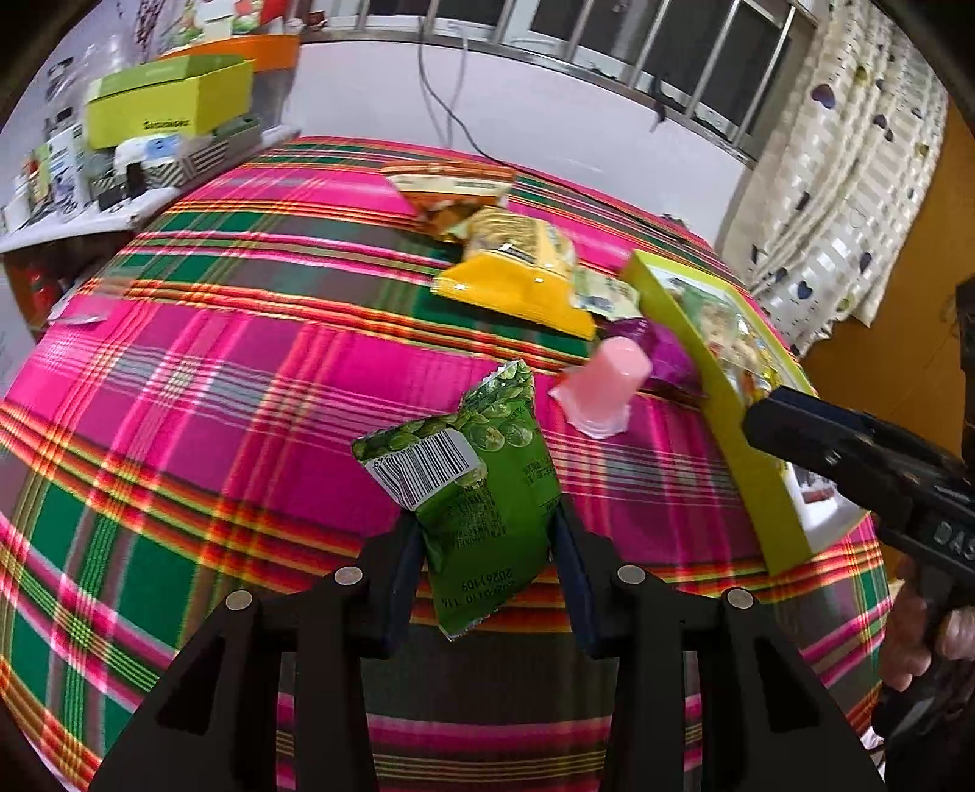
| grip width for the cup at pixel [594, 394] | 3.5 centimetres |
| the green packet at pixel [475, 474] z distance from camera | 10.1 centimetres |
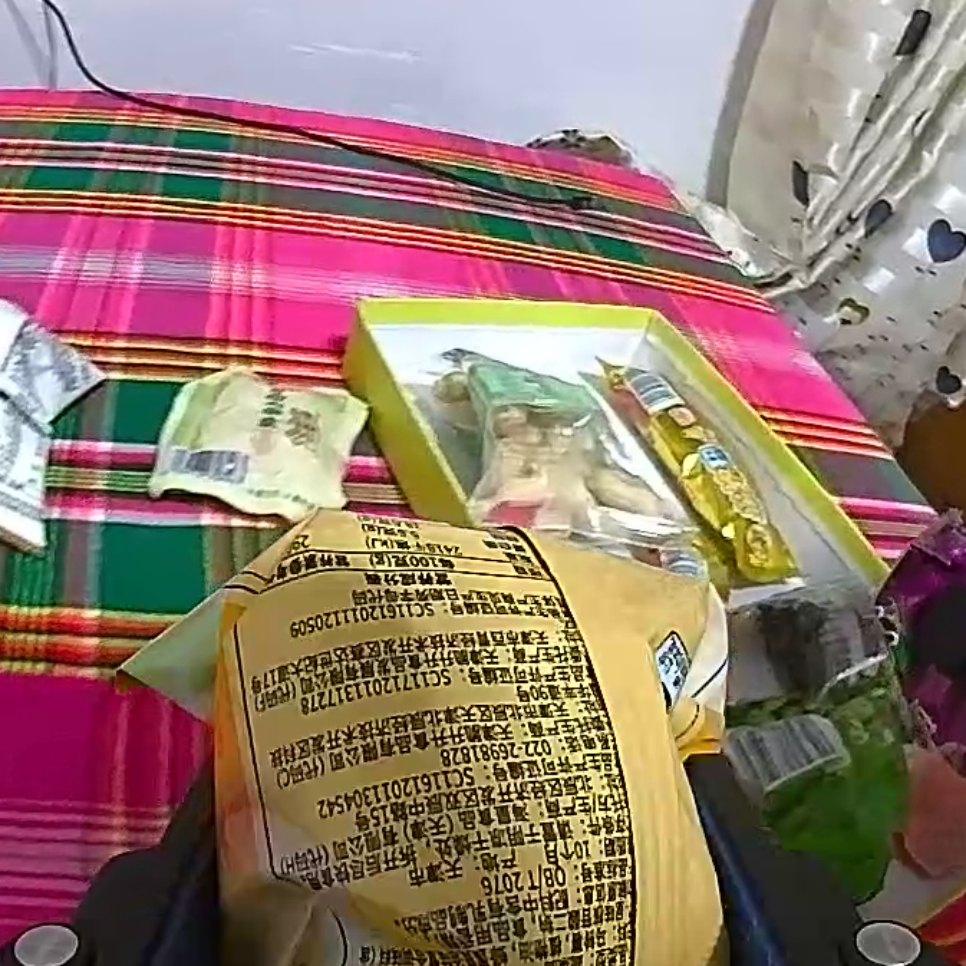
| grip width for the pale green packet at pixel [250, 444] | 6.3 centimetres |
| the big yellow snack bag at pixel [474, 936] z distance from camera | 7.3 centimetres |
